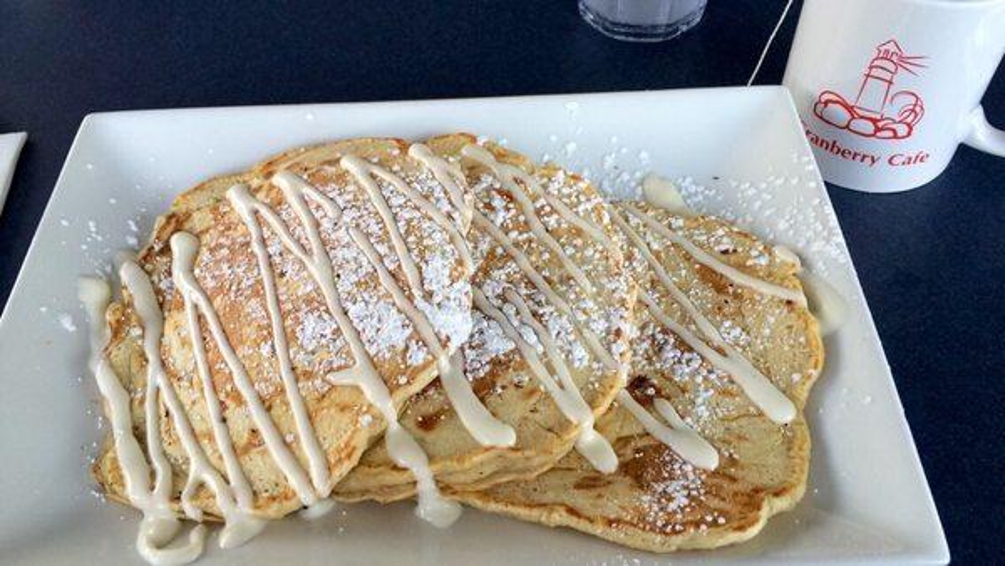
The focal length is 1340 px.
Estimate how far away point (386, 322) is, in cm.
44.4
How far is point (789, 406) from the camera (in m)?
0.453
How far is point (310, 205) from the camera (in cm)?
48.4
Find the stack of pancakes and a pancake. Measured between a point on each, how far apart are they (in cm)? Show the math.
Stack of pancakes: at (471, 350), depth ≈ 45.0 cm
Pancake: at (282, 334), depth ≈ 44.9 cm
Gap across the image ≈ 6.4 cm
Depth gap = 45.0 − 44.9 = 0.1 cm
Total distance = √(gap across the image² + depth gap²) = √(6.4² + 0.1²) = 6.4 cm
